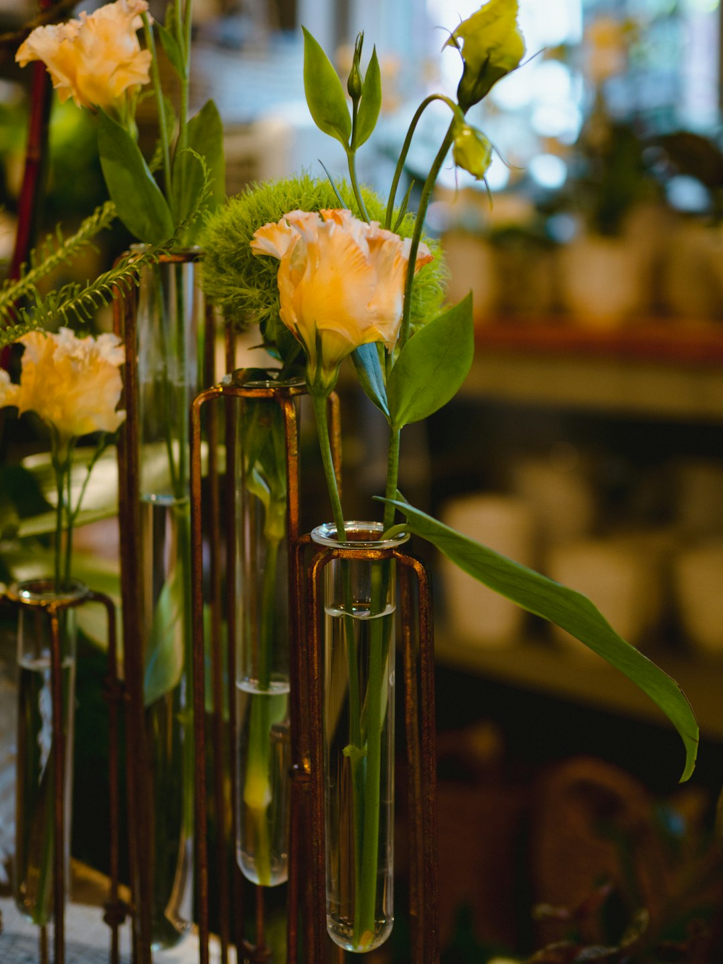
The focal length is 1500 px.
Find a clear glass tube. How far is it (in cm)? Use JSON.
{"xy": [166, 578], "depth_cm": 60.5}
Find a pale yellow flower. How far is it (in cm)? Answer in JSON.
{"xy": [337, 284], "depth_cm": 46.4}
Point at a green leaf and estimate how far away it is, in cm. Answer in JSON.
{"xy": [563, 615], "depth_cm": 47.7}
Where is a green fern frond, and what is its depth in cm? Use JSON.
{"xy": [85, 294], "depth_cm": 52.3}
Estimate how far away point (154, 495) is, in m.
0.600
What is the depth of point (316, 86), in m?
0.503
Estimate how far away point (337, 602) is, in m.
0.509
